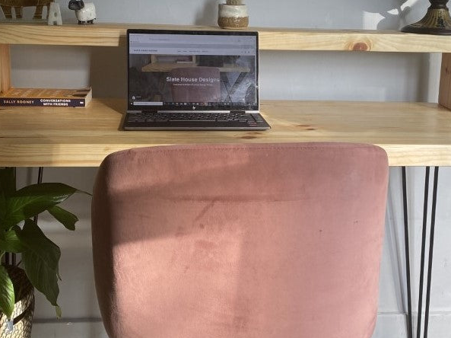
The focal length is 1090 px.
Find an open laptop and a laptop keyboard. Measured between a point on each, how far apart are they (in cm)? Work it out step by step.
Open laptop: at (193, 80), depth: about 250.4 cm
Laptop keyboard: at (195, 119), depth: about 242.7 cm
Gap across the image: about 9.7 cm
Depth gap = 250.4 - 242.7 = 7.7 cm
Straight-line distance = sqrt(gap across the image^2 + depth gap^2) = sqrt(9.7^2 + 7.7^2) = 12.4 cm
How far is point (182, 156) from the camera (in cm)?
187.0
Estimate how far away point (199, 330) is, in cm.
202.1
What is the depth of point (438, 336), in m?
3.02
